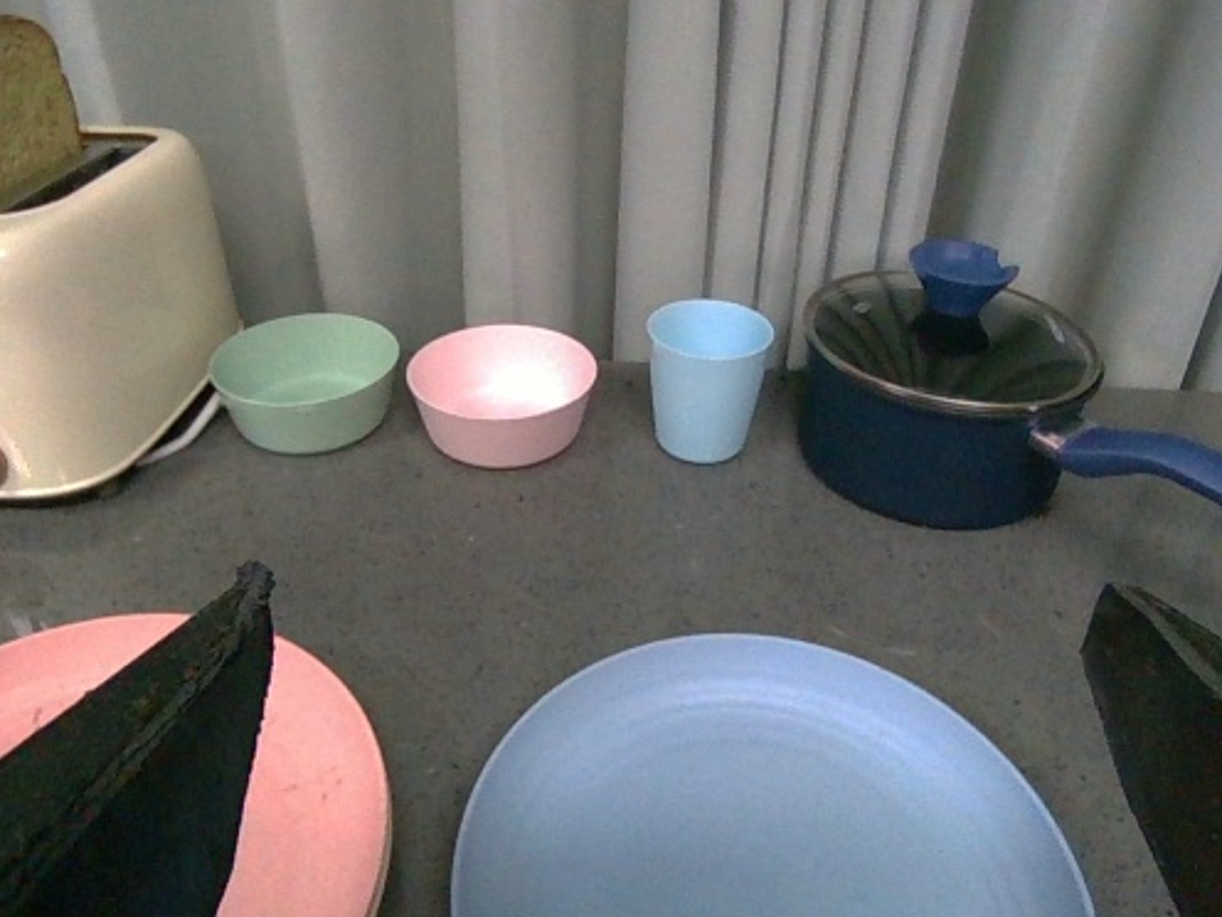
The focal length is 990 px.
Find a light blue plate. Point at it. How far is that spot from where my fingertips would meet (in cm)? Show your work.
Where the fingertips would meet: at (669, 612), depth ≈ 10.0 cm
Light blue plate: at (715, 799), depth ≈ 39.2 cm
Ahead = object depth - fingertip depth = 39.2 - 10.0 = 29.2 cm
Right of the fingertips ≈ 4.2 cm
Down from the fingertips ≈ 14.1 cm
Distance = sqrt(ahead^2 + right^2 + down^2) = sqrt(29.2^2 + 4.2^2 + 14.1^2) = 32.7 cm
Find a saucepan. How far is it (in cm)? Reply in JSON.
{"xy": [949, 393], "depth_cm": 51.2}
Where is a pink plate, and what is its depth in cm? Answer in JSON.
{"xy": [299, 908], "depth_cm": 34.1}
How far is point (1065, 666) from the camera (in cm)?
46.5
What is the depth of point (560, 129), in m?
0.629
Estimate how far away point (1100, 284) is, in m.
0.695
